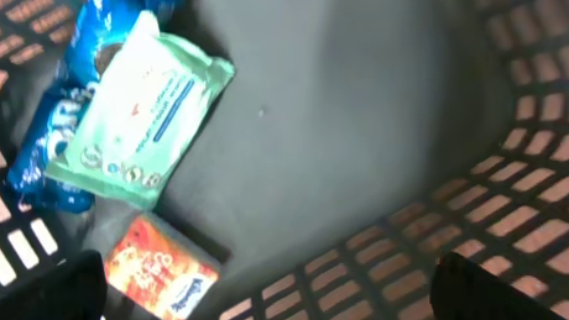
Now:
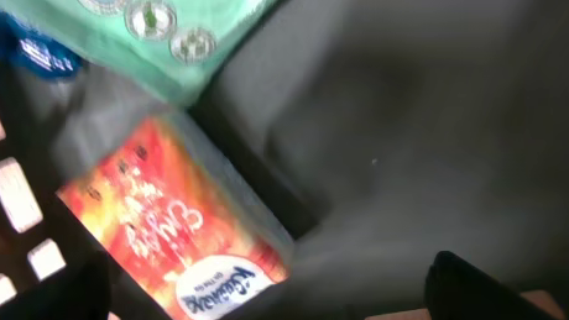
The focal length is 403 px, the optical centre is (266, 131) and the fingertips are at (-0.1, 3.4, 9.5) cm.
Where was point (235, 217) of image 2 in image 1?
[187, 254]
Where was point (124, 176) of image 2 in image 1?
[130, 248]
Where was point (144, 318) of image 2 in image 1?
out of view
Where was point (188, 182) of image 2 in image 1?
[161, 242]
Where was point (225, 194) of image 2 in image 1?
[180, 245]
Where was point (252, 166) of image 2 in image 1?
[190, 230]
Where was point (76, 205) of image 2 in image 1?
[106, 271]
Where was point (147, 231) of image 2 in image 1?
[146, 273]
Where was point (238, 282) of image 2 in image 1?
[195, 286]
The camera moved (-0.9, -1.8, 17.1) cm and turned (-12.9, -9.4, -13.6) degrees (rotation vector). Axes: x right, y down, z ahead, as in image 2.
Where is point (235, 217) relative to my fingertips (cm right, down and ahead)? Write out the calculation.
In image 1: (187, 254)
Lens distortion: small
With the camera's turn undone = (187, 254) rotated by (12.9, 9.4, 13.6) degrees = (241, 146)
Disparity in y = 146 − 217 = -71 px
Pixels from centre = 146 − 131 = 15 px
Depth = (focal length × move down − pixels from centre × move ahead) ÷ disparity = (403 × (-1.8) − 15 × 17.1) ÷ (-71) = (-725.4 − 256.5) ÷ (-71) = -981.9 ÷ (-71) = 13.8 cm
Right of the camera = (x − centre x) × depth ÷ focal length = (235 − 266) × 13.8 ÷ 403 = -1.1 cm
Down from the camera = (y − centre y) × depth ÷ focal length = (217 − 131) × 13.8 ÷ 403 = 2.9 cm
Offset = (right, down, depth) − fingertips = (-1.1, 2.9, 13.8) − (-0.1, 3.4, 9.5) = (-1.0, -0.5, 4.3) cm
Between the fingers? no
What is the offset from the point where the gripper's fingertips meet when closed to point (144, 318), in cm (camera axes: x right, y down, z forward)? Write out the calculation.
In image 1: out of view, so can't triangulate
Depth by eye ≈ 17.6 cm
Right of the camera = (x − centre x) × depth ÷ focal length = (144 − 266) × 17.6 ÷ 403 = -5.3 cm
Down from the camera = (y − centre y) × depth ÷ focal length = (318 − 131) × 17.6 ÷ 403 = 8.2 cm
Offset = (right, down, depth) − fingertips = (-5.3, 8.2, 17.6) − (-0.1, 3.4, 9.5) = (-5.2, 4.8, 8.1) cm
Between the fingers? no
